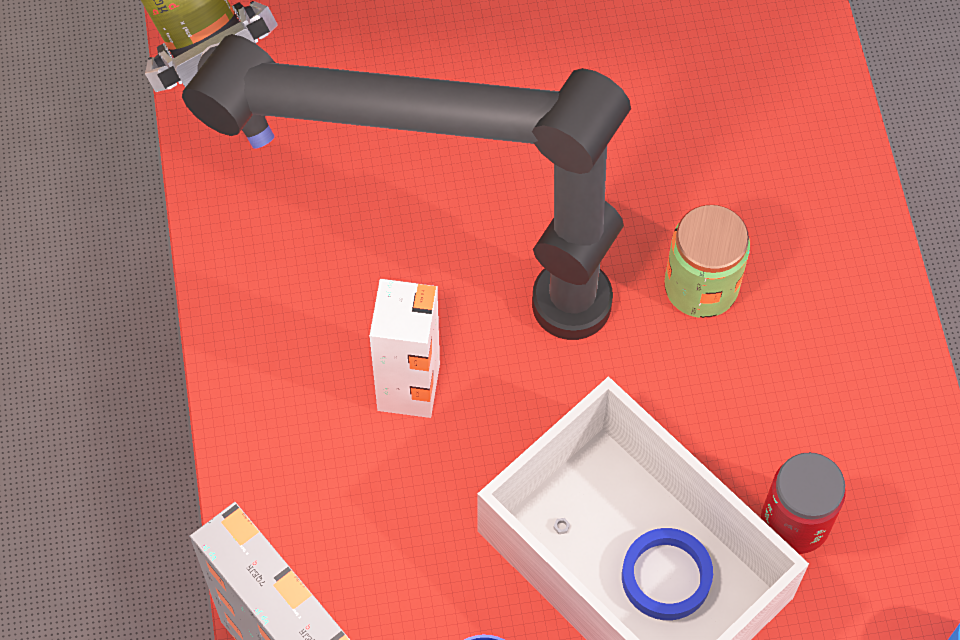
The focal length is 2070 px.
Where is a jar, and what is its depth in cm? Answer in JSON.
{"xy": [707, 261], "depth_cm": 233.9}
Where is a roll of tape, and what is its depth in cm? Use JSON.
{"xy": [671, 540], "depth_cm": 231.2}
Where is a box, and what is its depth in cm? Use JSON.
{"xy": [405, 347], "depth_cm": 222.7}
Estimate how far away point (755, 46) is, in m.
2.616
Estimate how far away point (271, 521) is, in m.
2.342
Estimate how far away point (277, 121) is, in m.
2.566
